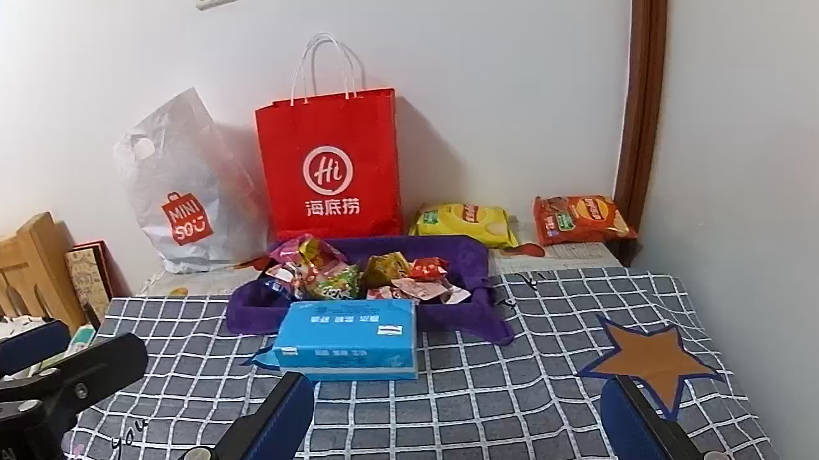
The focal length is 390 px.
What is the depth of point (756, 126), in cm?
40.0
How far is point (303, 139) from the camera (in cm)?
57.2
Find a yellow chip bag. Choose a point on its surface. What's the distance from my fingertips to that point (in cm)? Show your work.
Where the fingertips would meet: at (461, 379), depth ≈ 12.9 cm
Yellow chip bag: at (487, 224), depth ≈ 70.6 cm
Ahead = object depth - fingertip depth = 70.6 - 12.9 = 57.7 cm
Right of the fingertips ≈ 5.0 cm
Down from the fingertips ≈ -12.1 cm
Distance = √(ahead² + right² + down²) = √(57.7² + 5.0² + (-12.1)²) = 59.2 cm
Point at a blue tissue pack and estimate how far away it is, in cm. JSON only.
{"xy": [324, 339], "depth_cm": 39.9}
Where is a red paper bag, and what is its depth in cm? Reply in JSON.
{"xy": [328, 150], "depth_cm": 58.7}
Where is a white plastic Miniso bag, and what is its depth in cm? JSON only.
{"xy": [197, 207], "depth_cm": 55.7}
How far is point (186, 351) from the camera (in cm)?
43.4
